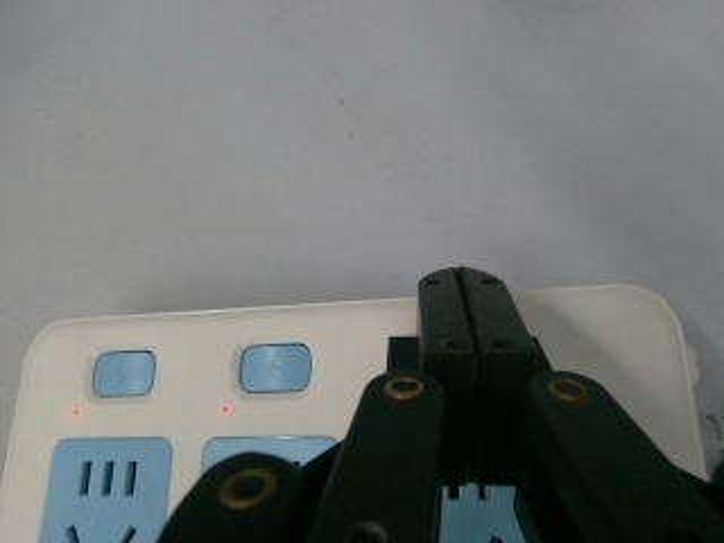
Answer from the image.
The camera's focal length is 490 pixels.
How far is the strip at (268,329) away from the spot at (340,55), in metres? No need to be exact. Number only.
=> 0.10
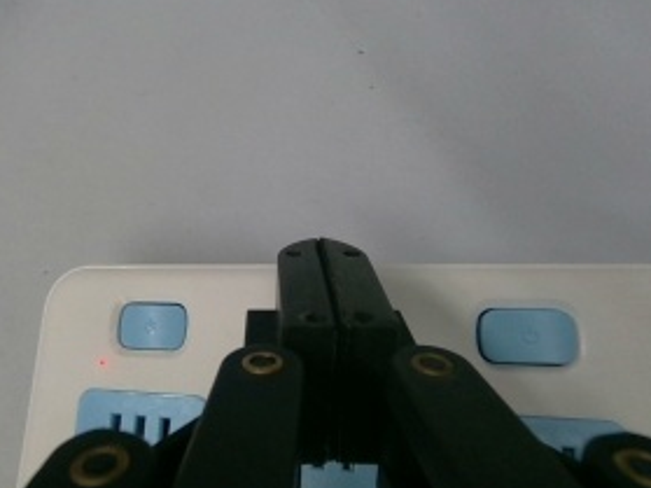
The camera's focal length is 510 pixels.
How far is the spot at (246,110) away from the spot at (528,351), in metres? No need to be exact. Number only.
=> 0.11
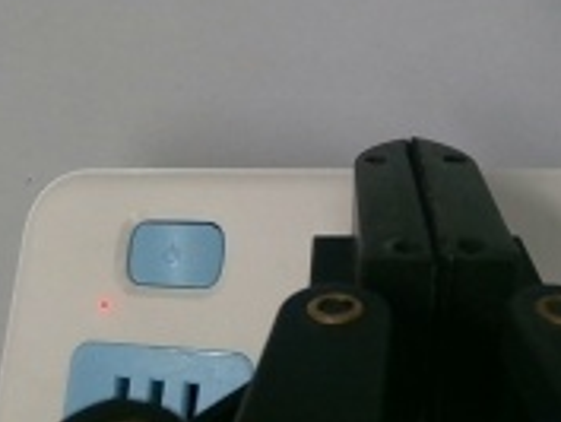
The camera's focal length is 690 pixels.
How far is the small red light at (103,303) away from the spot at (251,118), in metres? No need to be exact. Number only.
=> 0.05
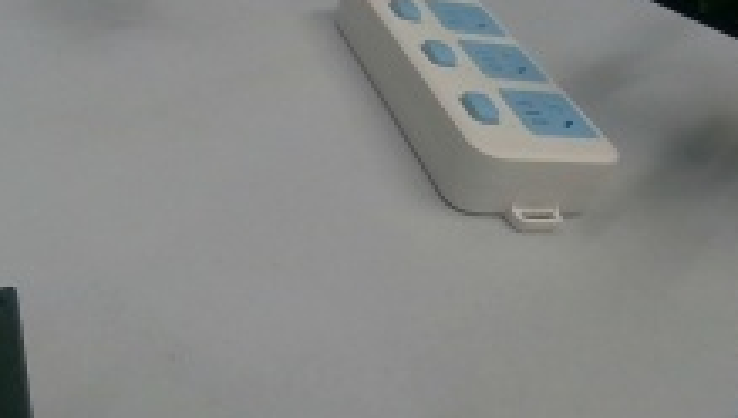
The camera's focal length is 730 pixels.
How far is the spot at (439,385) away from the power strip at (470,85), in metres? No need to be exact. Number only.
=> 0.14
